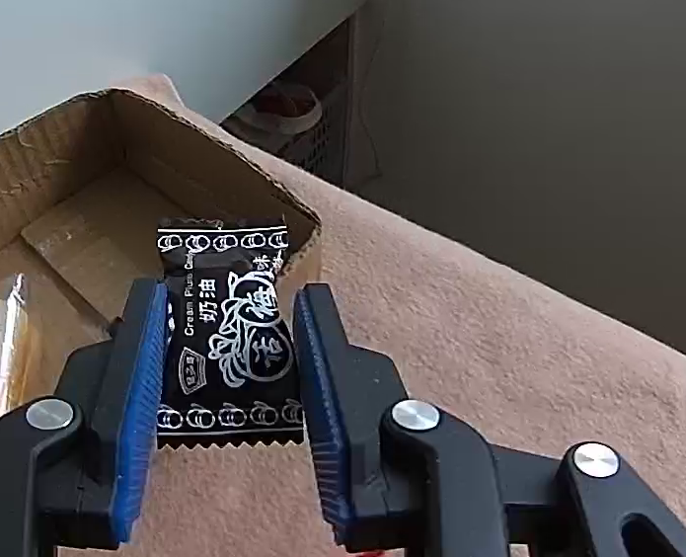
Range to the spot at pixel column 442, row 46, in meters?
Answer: 0.72 m
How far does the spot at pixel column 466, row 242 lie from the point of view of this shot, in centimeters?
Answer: 93 cm
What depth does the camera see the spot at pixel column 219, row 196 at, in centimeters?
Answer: 30 cm
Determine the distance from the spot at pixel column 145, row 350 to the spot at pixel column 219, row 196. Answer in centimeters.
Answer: 22 cm
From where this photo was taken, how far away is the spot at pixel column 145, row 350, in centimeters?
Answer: 10 cm
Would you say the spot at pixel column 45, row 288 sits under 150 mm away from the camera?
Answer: no
